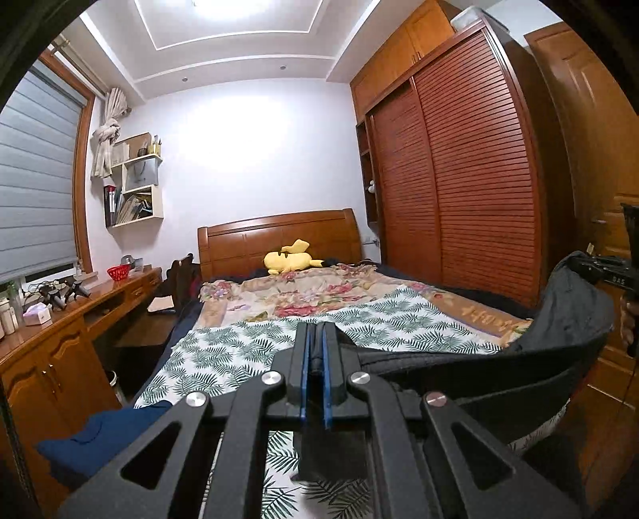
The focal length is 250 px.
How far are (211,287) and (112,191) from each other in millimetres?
1296

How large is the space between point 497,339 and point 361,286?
3.214ft

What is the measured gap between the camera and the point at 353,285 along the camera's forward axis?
1612 mm

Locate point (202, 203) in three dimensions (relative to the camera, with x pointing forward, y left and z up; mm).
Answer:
(1975, 1021, 555)

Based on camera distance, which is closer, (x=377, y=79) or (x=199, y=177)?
(x=377, y=79)

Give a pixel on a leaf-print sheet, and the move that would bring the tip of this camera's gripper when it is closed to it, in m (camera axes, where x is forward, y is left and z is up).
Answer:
(240, 351), offset (0.731, 0.292, -0.295)

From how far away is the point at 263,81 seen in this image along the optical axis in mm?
1934

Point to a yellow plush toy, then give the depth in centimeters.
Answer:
(290, 260), 196.5 centimeters

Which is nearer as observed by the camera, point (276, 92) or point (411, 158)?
point (411, 158)

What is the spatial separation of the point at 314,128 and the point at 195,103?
1235 millimetres

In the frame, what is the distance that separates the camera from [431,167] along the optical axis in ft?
4.121

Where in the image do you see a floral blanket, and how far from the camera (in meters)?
[304, 292], 1.652 meters

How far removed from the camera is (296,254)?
79.26 inches

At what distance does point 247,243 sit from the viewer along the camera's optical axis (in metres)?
2.040

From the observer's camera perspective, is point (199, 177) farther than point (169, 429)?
Yes

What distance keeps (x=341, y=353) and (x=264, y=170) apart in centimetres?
224.1

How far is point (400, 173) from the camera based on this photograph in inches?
64.19

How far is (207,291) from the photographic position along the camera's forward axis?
5.350ft

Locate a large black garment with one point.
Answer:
[499, 367]

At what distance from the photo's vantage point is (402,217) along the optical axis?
5.610 feet

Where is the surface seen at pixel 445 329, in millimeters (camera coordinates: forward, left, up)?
(831, -495, -247)

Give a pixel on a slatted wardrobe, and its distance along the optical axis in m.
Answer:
(459, 180), 1.075 m

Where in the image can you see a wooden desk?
[60,331]
